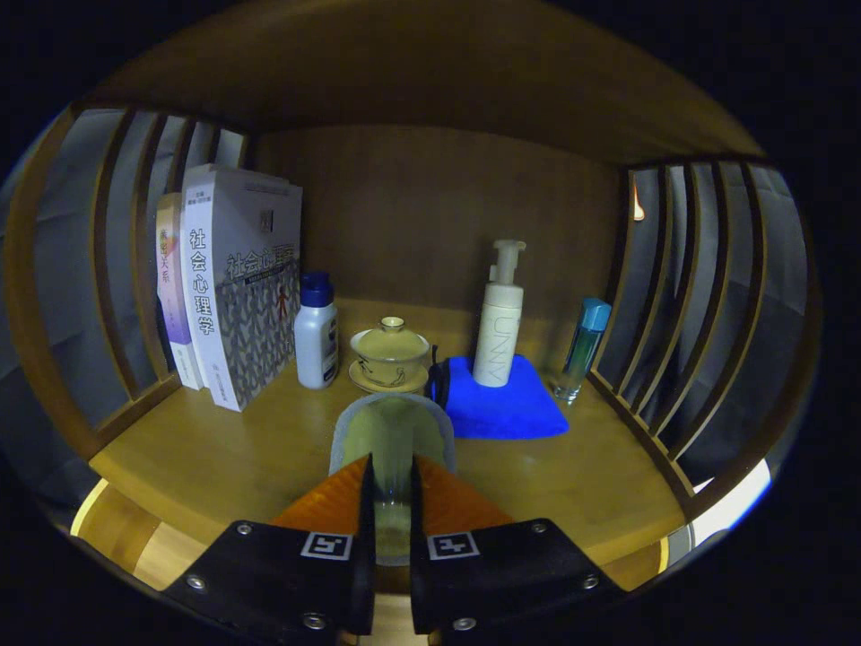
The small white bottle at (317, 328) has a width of 0.05 m.
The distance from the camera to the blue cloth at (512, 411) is 0.27 m.
